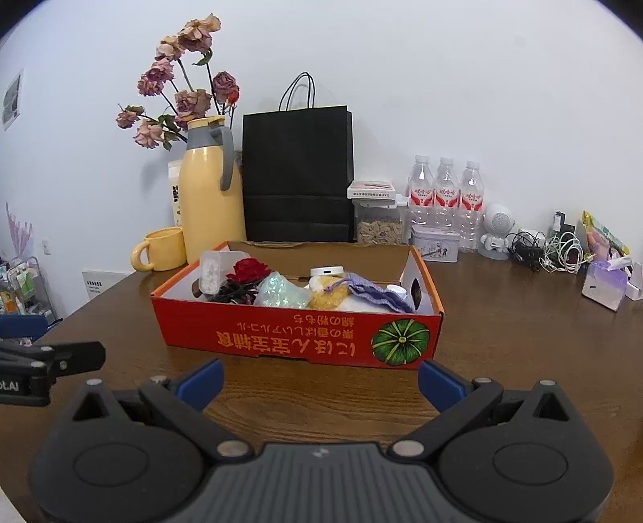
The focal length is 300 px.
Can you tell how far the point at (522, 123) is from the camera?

About 545 mm.

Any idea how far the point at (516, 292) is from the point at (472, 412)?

The distance is about 519 mm.

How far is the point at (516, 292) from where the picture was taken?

475 mm, roughly.

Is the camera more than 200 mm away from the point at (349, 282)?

yes

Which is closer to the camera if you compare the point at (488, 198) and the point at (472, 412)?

Pretty sure it's the point at (472, 412).

